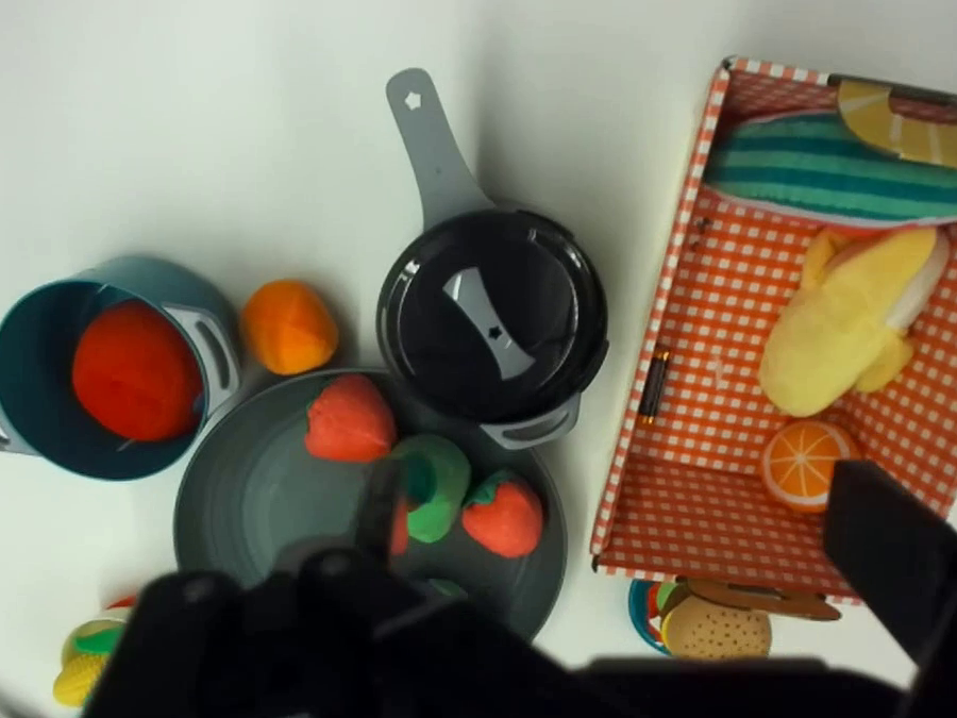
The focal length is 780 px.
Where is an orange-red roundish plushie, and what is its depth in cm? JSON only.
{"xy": [137, 371], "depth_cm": 41.5}
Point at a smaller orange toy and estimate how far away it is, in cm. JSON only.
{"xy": [289, 327], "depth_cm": 44.0}
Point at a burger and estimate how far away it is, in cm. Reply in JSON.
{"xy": [720, 628], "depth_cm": 47.5}
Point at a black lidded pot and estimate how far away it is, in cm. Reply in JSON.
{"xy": [491, 320], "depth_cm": 37.7}
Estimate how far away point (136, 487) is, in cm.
52.5
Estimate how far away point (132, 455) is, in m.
0.44
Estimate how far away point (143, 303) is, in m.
0.42
